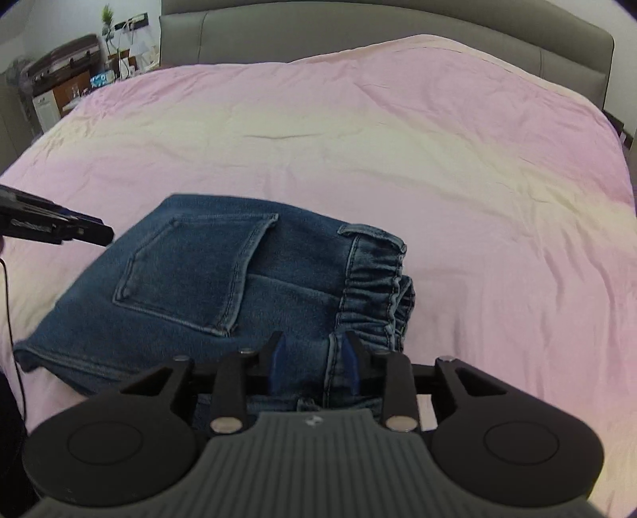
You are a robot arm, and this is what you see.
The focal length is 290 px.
In this picture, how far from the camera is the spot at pixel (479,173), in inches? Tell me briefly.
Answer:
15 inches, roughly.
Using depth, how far is the spot at pixel (526,259) from the spot at pixel (270,26), in inches? Answer in a sentence.
Answer:
It comes to 42 inches.
Under 90 inches from the camera, the spot at pixel (152,59)?
Answer:
Yes
